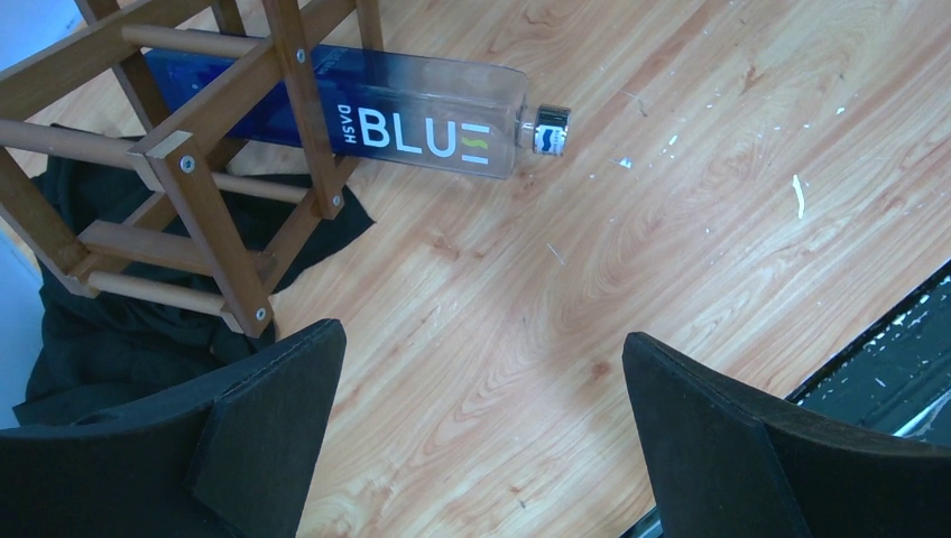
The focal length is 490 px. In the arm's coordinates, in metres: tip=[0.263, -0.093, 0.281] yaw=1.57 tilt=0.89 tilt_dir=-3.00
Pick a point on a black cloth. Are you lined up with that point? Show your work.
Black cloth: at (127, 346)
Going straight down, the gripper lands at: (541, 297)
Gap right in the picture ≈ -0.366 m
Gap up in the picture ≈ -0.052 m
Picture right, in the arm's axes = (cos(yaw), sin(yaw)) = (cos(1.57), sin(1.57)) = (0.001, 1.000)
Picture up, in the arm's axes = (-sin(yaw), cos(yaw)) = (-1.000, 0.001)
Move = gap right × picture right + gap up × picture up = -0.366 × (0.001, 1.000) + (-0.052) × (-1.000, 0.001) = (0.052, -0.366) m
Goal = tip + move = (0.263, -0.093) + (0.052, -0.366) = (0.315, -0.459) m
Length of the move = √(0.052² + (-0.366)²) = 0.370 m
Lined up (within 0.02 m)? 0.370 ≥ 0.02, so no
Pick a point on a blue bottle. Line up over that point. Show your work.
Blue bottle: at (434, 112)
Going straight down, the gripper lands at: (541, 297)
Gap right in the picture ≈ -0.066 m
Gap up in the picture ≈ 0.126 m
Picture right, in the arm's axes = (cos(yaw), sin(yaw)) = (cos(1.57), sin(1.57)) = (0.001, 1.000)
Picture up, in the arm's axes = (-sin(yaw), cos(yaw)) = (-1.000, 0.001)
Move = gap right × picture right + gap up × picture up = -0.066 × (0.001, 1.000) + 0.126 × (-1.000, 0.001) = (-0.126, -0.066) m
Goal = tip + move = (0.263, -0.093) + (-0.126, -0.066) = (0.137, -0.159) m
Length of the move = √((-0.126)² + (-0.066)²) = 0.142 m
Lined up to begin with (within 0.02 m)? 0.142 ≥ 0.02, so no
